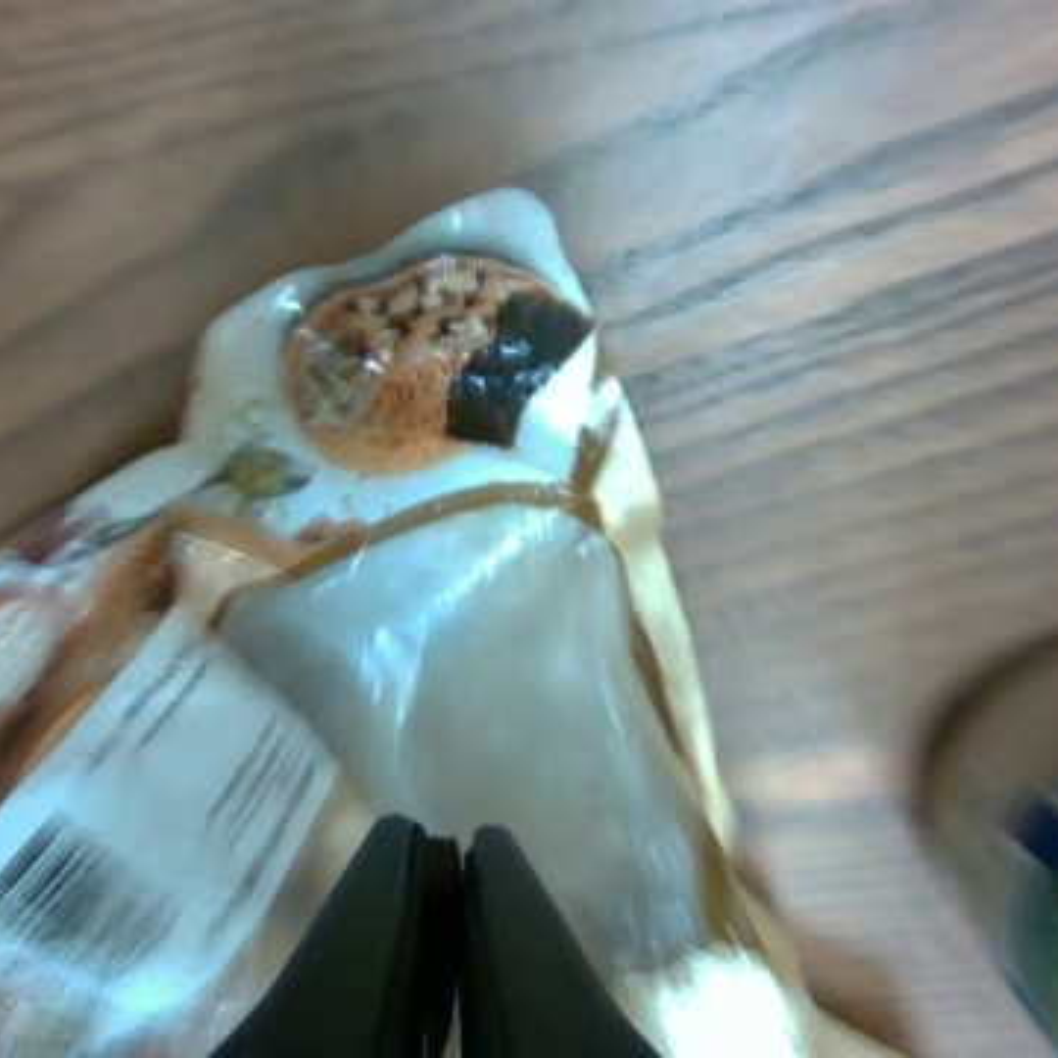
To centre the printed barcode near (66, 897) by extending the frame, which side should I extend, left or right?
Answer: left
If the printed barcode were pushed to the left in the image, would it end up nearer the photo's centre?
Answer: no
